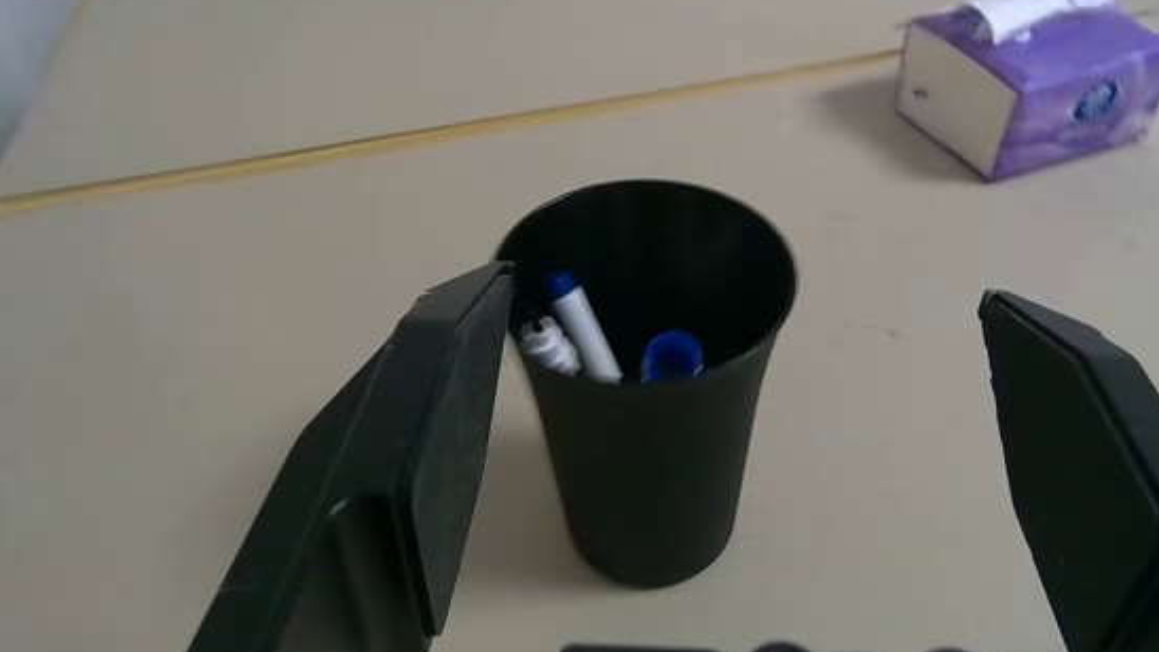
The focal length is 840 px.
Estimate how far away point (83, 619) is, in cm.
26.5
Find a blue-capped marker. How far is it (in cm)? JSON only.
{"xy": [671, 356], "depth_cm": 24.2}
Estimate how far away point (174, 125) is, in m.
0.488
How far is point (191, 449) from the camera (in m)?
0.315
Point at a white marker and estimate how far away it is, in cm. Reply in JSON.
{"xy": [574, 312], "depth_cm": 22.3}
